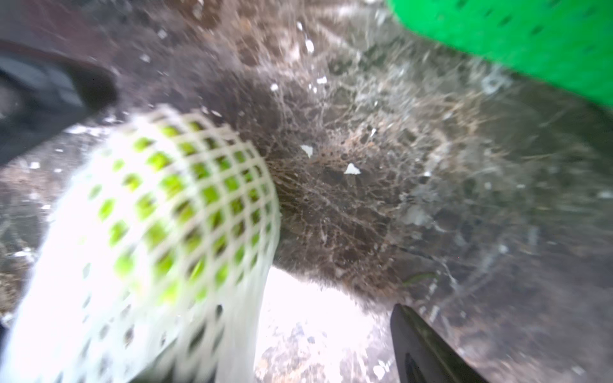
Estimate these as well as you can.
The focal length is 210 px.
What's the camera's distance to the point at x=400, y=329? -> The point at x=400, y=329 is at a depth of 8.6 cm.
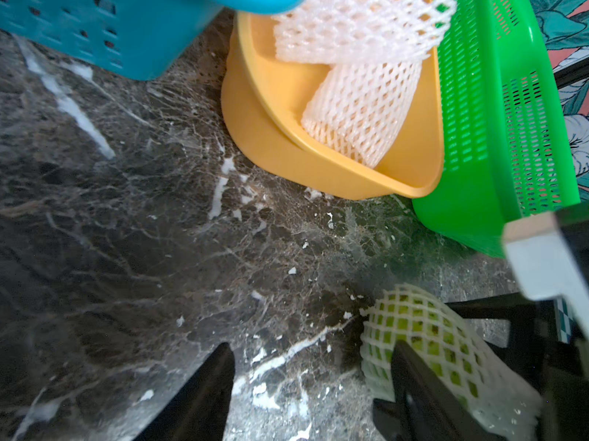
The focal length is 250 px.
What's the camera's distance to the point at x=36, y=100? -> The point at x=36, y=100 is at a depth of 11.6 cm.
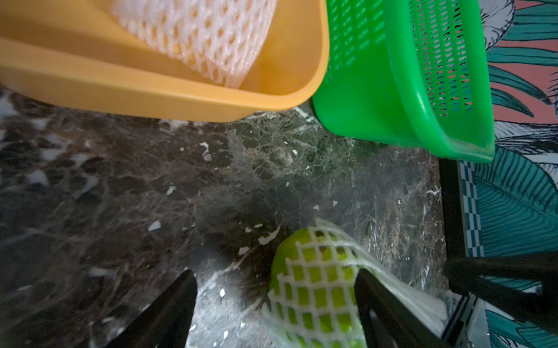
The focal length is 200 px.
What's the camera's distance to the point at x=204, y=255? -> The point at x=204, y=255 is at a depth of 12.4 cm.
